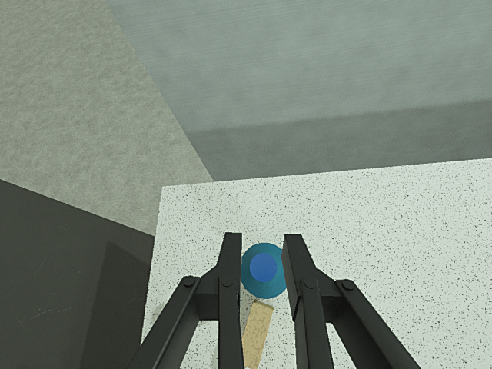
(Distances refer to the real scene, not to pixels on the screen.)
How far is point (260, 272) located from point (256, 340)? 5.8 inches.
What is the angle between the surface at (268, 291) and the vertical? 34°.
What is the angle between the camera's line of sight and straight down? 25°.
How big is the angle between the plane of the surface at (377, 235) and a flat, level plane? 0°.
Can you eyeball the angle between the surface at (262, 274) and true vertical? 90°.
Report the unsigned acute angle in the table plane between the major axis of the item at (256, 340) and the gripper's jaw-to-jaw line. 72°.
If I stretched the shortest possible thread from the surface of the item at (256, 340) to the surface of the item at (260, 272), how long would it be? 0.5 inches.
